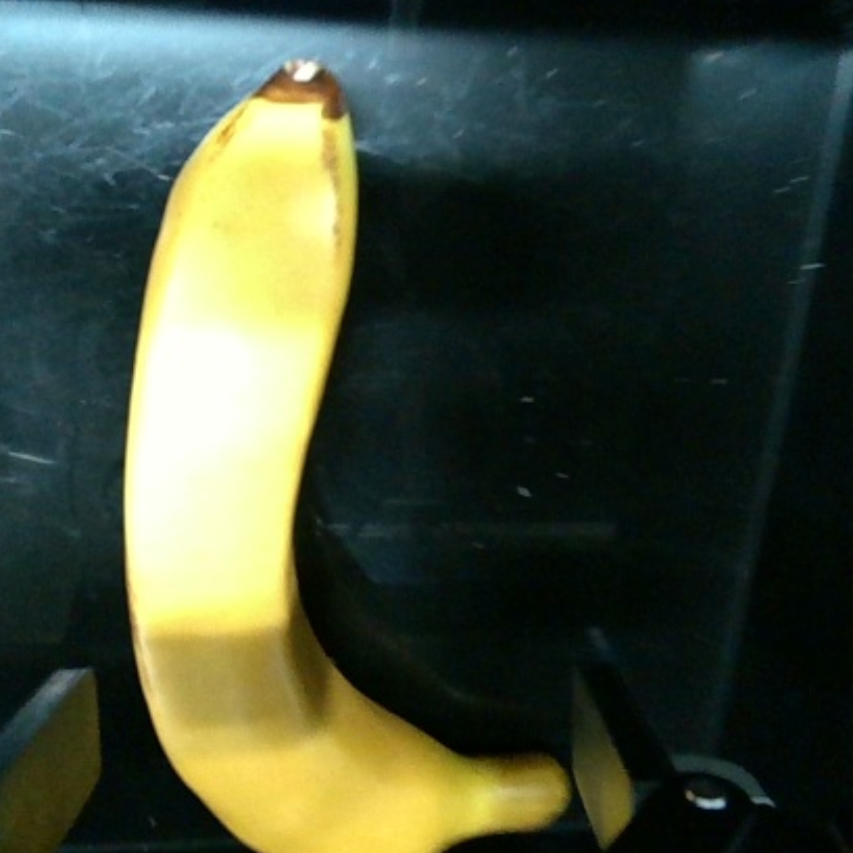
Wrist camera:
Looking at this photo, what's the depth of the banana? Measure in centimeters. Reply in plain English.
The distance between the lens and the banana is 17.9cm.
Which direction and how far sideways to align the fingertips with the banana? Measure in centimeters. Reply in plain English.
Relative to the jaws, the side-to-side position of the banana is 0.6cm to the left.
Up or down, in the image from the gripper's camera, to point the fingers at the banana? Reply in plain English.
To point right at the banana, the image-frame shift for the gripper is down.
